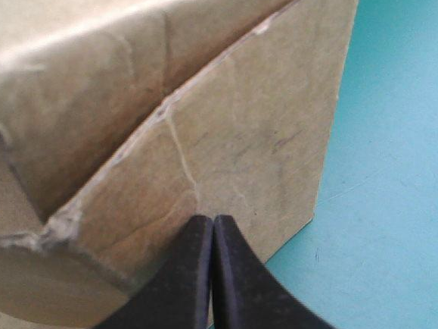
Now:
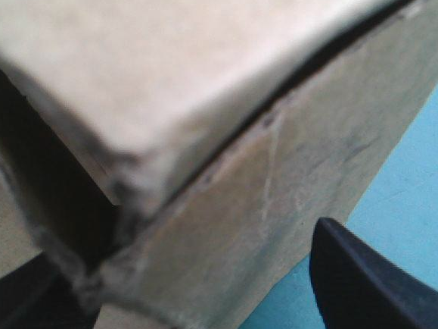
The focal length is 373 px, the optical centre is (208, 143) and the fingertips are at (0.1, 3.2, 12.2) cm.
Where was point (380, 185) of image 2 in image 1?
[328, 181]
